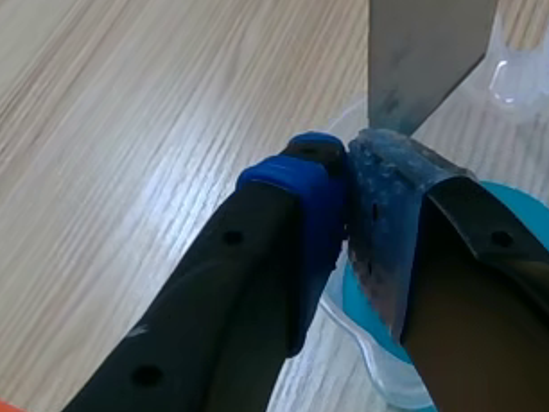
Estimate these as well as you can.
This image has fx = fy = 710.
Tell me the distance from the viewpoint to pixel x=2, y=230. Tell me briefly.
Somewhere near 323 millimeters.
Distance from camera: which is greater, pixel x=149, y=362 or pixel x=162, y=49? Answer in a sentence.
The more distant is pixel x=162, y=49.
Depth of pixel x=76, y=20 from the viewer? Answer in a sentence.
I'd say 390 millimeters.
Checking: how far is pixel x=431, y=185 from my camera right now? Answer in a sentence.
I'd say 99 millimeters.
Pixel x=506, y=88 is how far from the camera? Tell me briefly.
Estimated at 212 millimeters.
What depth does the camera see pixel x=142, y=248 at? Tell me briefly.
Close to 302 millimeters.
